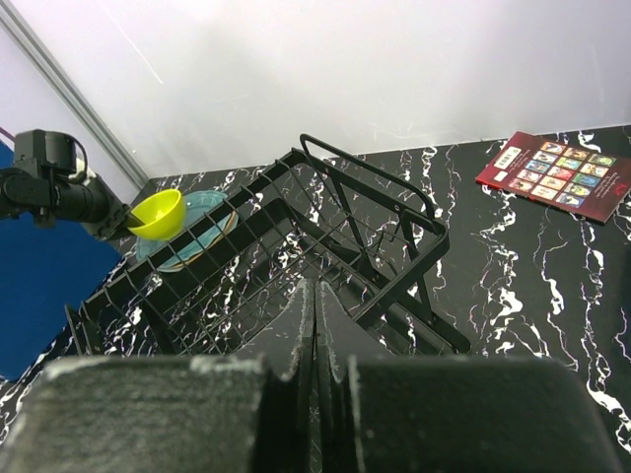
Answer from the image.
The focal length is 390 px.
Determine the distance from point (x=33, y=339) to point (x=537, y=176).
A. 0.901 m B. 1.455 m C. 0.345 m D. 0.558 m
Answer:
A
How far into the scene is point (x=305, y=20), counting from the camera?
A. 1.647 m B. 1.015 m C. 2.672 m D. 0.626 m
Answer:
D
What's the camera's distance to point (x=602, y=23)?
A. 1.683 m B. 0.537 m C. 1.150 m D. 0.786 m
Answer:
B
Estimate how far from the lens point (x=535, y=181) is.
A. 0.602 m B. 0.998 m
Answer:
A
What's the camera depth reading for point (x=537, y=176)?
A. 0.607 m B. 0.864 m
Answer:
A
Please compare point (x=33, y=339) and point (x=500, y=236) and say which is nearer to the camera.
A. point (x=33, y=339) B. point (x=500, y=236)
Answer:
B
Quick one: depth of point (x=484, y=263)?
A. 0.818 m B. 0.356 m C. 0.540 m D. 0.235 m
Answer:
C
